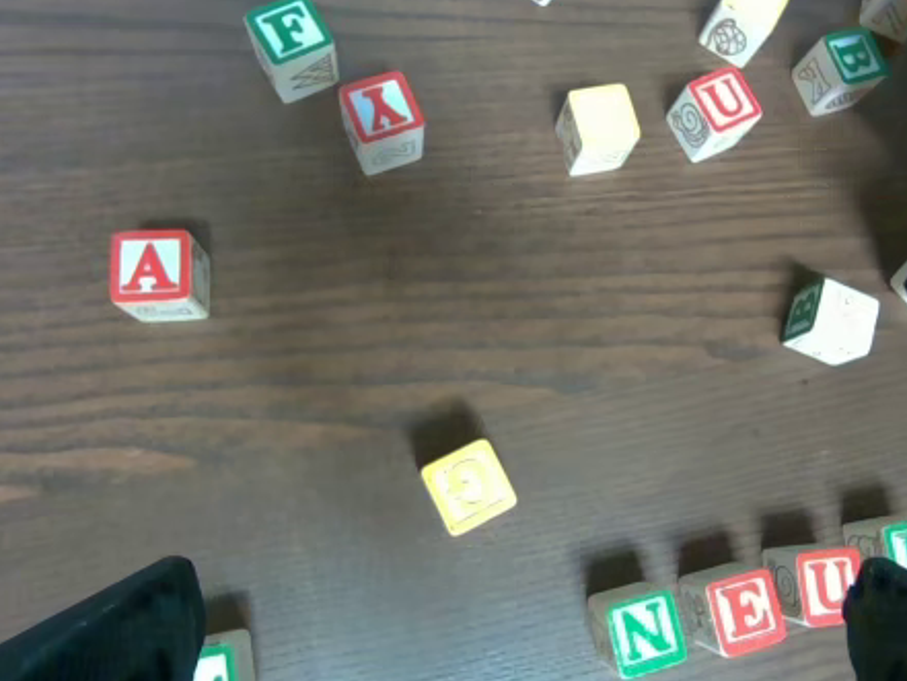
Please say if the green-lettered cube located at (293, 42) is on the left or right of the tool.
left
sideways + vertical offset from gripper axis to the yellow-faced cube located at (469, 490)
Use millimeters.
left: 19mm, then down: 93mm
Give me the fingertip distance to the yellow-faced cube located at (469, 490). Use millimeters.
176mm
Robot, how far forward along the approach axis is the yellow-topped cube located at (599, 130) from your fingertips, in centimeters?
25cm
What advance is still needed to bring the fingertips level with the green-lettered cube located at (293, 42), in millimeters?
255mm
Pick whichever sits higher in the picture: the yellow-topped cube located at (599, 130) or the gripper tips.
the yellow-topped cube located at (599, 130)
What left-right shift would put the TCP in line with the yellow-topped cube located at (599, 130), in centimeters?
right: 4cm
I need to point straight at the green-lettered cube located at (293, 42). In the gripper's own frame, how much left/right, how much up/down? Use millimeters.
left: 100mm, then up: 69mm
